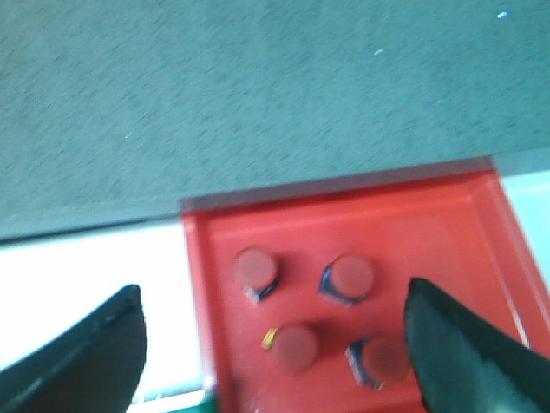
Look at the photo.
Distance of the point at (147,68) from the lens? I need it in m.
0.395 m
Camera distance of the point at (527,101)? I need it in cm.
40.2 cm
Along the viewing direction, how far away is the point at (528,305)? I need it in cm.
41.2 cm
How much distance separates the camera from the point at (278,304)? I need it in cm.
41.7 cm
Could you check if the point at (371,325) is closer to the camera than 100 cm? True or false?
true
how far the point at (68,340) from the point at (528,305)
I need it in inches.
17.2 in
